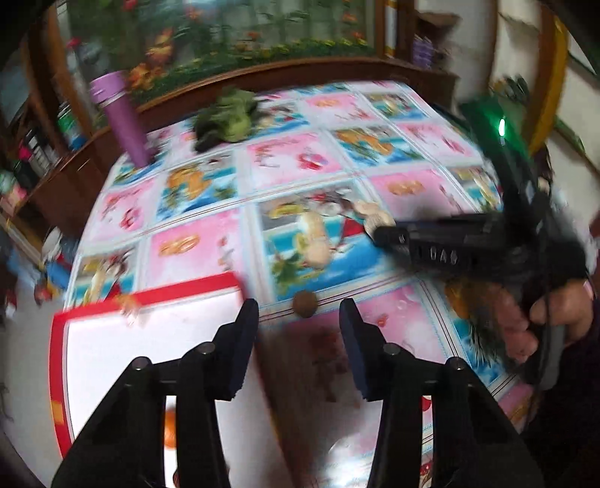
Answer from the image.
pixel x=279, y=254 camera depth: 23 centimeters.
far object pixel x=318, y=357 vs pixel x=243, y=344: Pixel x=318, y=357.
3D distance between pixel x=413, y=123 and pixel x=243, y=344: 49 centimeters.
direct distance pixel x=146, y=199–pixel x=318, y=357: 33 centimeters.
